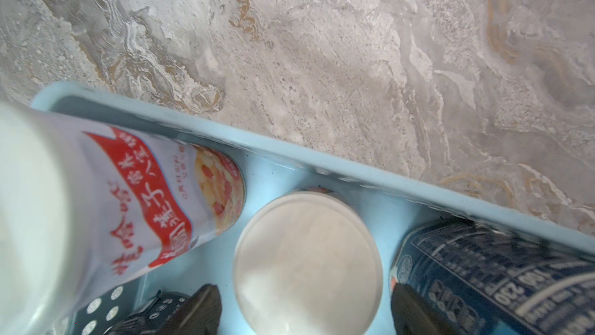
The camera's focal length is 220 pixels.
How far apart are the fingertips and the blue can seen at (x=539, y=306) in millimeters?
about 79mm
